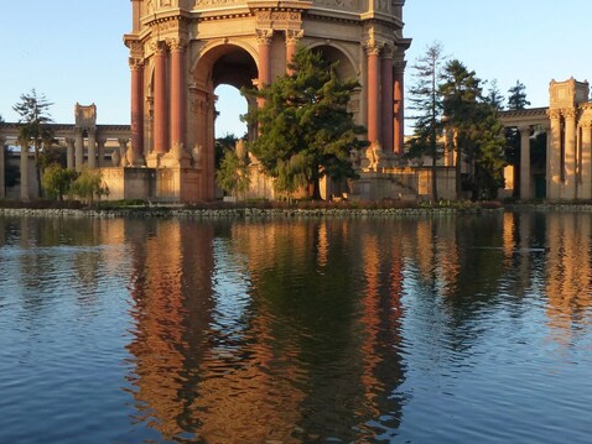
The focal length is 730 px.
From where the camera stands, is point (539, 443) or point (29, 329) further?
point (29, 329)

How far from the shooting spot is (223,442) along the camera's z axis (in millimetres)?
6663

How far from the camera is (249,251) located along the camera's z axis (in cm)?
2301

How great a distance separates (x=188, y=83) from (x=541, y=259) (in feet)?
146

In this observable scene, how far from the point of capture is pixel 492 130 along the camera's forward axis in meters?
67.7

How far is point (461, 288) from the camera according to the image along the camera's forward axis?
15606 millimetres

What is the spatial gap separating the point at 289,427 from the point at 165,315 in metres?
5.68

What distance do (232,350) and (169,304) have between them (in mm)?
3614

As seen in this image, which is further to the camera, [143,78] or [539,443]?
[143,78]

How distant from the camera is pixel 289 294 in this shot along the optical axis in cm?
1448

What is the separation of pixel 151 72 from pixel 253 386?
62.7m

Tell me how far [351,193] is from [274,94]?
11.5 meters

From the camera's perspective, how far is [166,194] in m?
57.4

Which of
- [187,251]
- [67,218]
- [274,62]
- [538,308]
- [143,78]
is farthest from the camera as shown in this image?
[143,78]

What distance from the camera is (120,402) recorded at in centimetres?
772

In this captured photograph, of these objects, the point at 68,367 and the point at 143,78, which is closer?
the point at 68,367

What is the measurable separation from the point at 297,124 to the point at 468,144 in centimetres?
2435

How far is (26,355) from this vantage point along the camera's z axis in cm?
962

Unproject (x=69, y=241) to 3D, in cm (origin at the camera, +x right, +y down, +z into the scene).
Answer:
(-859, 75, 2741)

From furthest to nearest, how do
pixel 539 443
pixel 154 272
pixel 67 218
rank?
1. pixel 67 218
2. pixel 154 272
3. pixel 539 443

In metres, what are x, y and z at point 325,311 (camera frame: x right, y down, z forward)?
(0.50, 1.56, 12.84)

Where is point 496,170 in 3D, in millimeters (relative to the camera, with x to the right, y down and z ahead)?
(19471, -5091, 71957)

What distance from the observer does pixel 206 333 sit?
36.4ft
